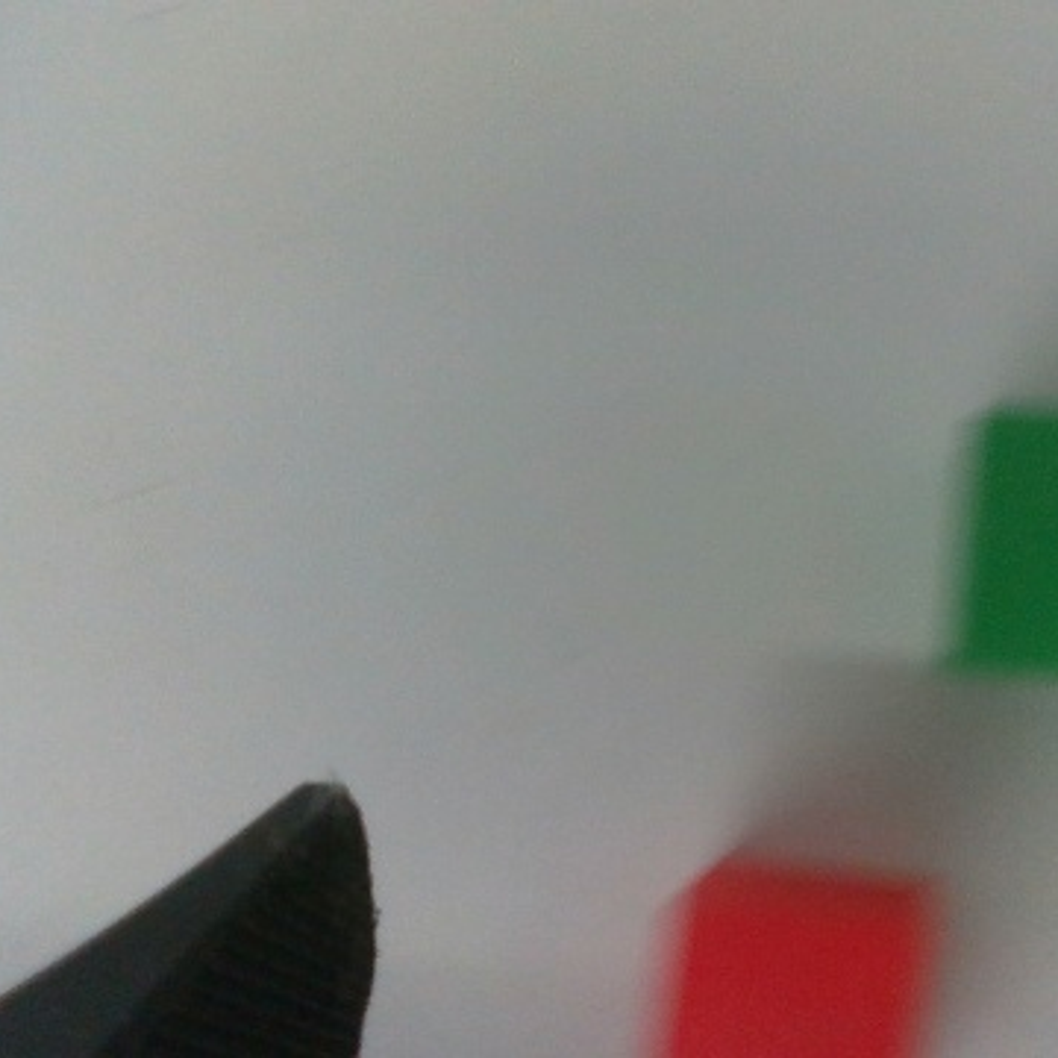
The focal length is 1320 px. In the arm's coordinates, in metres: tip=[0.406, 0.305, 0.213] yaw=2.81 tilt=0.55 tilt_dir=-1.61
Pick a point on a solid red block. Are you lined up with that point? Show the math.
Solid red block: pixel (803, 959)
Going straight down, the gripper lands at: (868, 821)
Offset right in the image ~ -0.012 m
Offset up in the image ~ -0.026 m
Image right, in the arm's axes = (cos(yaw), sin(yaw)) = (cos(2.81), sin(2.81)) = (-0.946, 0.326)
Image up, in the arm's axes = (-sin(yaw), cos(yaw)) = (-0.326, -0.946)
Move = offset right * image right + offset up * image up = -0.012 * (-0.946, 0.326) + (-0.026) * (-0.326, -0.946) = (0.020, 0.021) m
New position = tip + move = (0.406, 0.305) + (0.020, 0.021) = (0.426, 0.326) m
Length of the move = sqrt(0.020**2 + 0.021**2) = 0.029 m
Lined up (within 0.02 m)? 0.029 >= 0.02, so no
